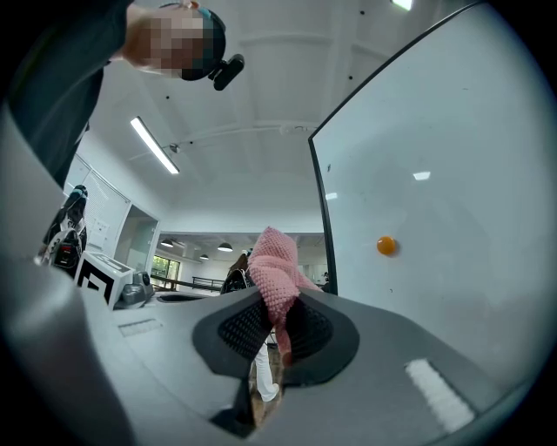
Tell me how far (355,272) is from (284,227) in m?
2.40

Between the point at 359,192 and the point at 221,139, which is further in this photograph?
the point at 221,139

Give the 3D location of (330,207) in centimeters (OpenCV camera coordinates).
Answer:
(12.4, -3.5, 32.4)

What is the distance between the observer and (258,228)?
263.3cm

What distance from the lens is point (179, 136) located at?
1.96 metres

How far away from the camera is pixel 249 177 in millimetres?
3173

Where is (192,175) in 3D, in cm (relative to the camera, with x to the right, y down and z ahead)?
(-223.5, -115.2, 285.8)

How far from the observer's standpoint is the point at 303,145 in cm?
237.0

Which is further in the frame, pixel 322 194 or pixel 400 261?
pixel 322 194

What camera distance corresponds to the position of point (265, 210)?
281.5cm

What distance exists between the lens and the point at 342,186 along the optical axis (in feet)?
0.98

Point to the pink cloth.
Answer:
[274,274]

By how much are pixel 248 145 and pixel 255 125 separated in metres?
0.44

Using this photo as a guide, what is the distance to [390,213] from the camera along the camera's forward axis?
0.19 metres

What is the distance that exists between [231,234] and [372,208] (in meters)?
2.78

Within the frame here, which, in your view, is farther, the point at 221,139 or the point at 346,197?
the point at 221,139

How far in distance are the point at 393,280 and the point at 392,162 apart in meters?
0.21

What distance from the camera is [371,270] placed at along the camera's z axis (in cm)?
20.1
